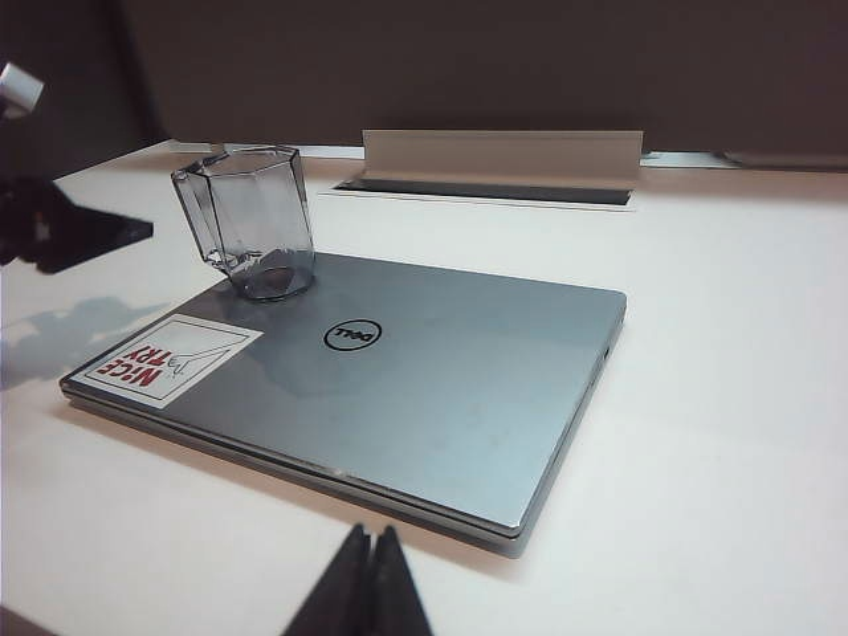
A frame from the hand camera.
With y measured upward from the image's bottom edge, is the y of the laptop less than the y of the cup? yes
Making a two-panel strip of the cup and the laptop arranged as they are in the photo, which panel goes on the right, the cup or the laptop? the laptop
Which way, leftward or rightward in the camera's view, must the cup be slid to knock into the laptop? rightward
